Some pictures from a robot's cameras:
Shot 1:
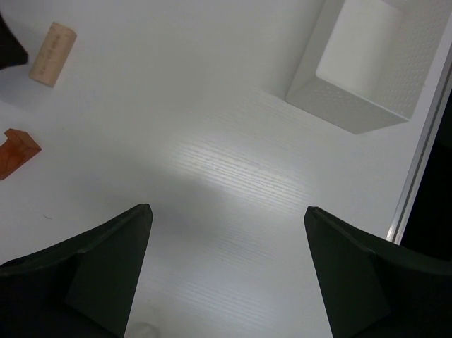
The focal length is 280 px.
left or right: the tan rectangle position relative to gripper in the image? Left.
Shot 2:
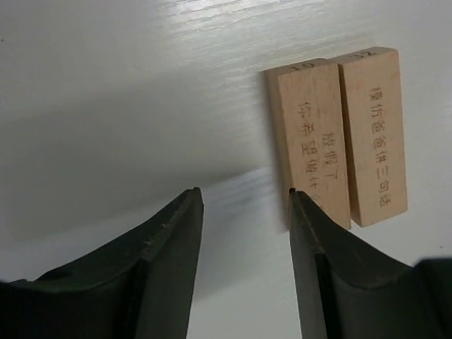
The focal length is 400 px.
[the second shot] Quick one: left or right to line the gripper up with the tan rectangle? Right.
